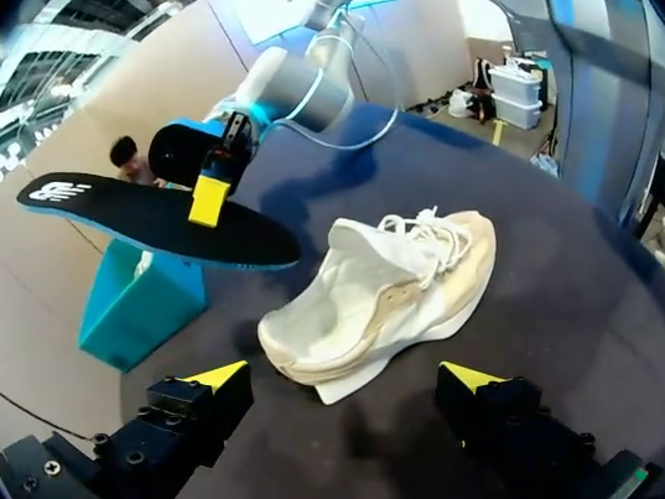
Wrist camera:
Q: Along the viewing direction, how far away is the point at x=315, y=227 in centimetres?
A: Roughly 45.8 centimeters from the viewpoint.
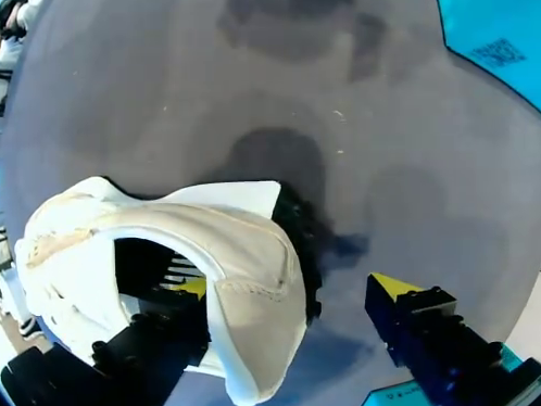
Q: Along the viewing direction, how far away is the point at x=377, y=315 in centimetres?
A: Roughly 9.3 centimeters from the viewpoint.
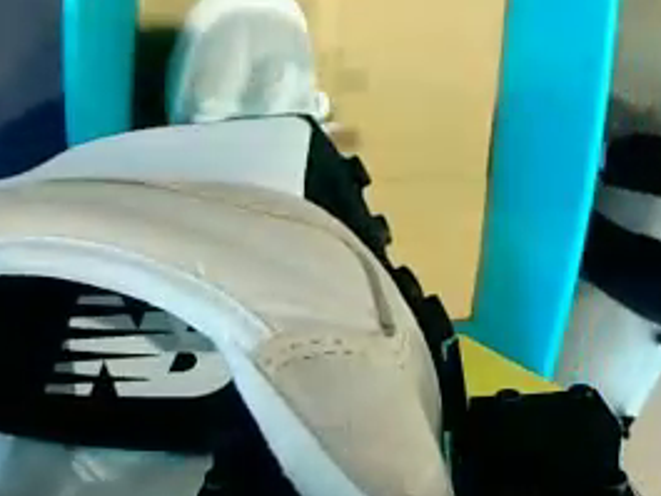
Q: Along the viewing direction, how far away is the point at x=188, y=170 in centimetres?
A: Roughly 11.5 centimeters from the viewpoint.
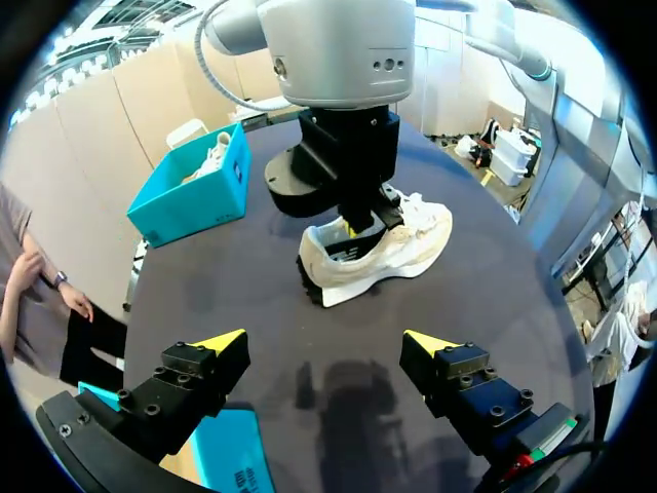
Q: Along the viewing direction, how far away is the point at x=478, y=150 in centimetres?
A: Roughly 176.2 centimeters from the viewpoint.
